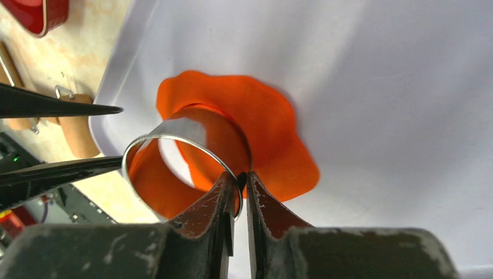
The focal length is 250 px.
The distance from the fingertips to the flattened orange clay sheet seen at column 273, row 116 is 41 millimetres.
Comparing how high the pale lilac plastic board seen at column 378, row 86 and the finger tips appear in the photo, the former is higher.
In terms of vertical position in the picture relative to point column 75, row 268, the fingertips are further up.
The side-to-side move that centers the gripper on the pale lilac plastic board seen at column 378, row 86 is 59 millimetres to the right.
